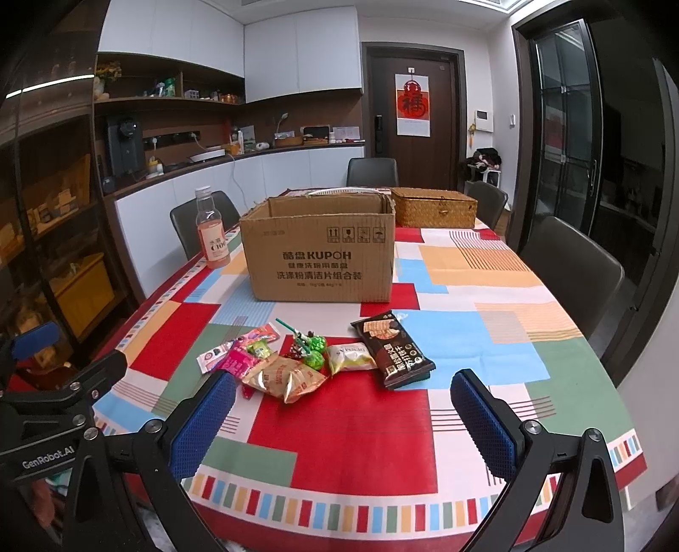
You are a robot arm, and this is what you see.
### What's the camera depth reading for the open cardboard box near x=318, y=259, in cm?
38.4

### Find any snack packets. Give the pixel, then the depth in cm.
x=352, y=357, 29.2 centimeters

